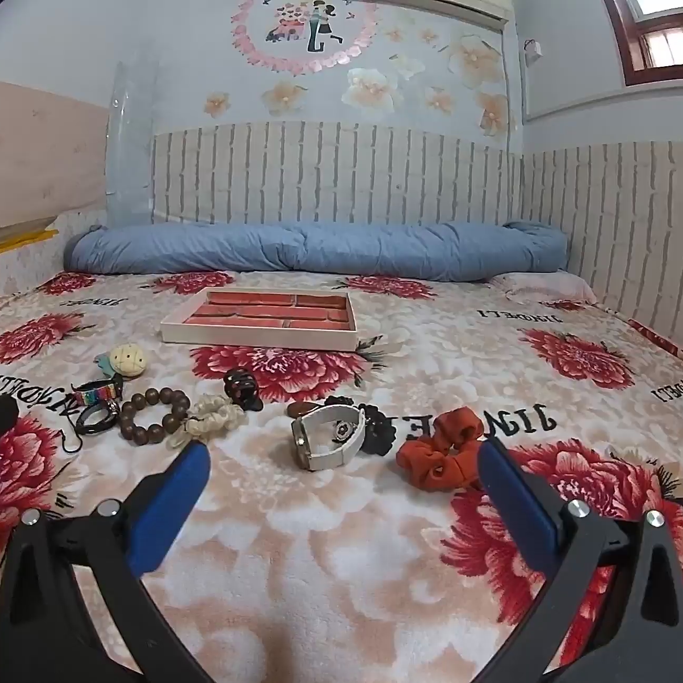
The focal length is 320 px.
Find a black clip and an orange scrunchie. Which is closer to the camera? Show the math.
Black clip: at (241, 389), depth ~ 32.2 cm
Orange scrunchie: at (438, 455), depth ~ 24.9 cm
Compare the depths: 24.9 < 32.2
Closer: orange scrunchie
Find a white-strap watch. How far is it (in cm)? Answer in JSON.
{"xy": [328, 439], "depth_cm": 31.6}
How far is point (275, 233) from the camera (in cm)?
104.1
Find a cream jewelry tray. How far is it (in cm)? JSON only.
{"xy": [257, 339], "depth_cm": 49.8}
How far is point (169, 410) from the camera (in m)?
0.337
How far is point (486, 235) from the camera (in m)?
1.033
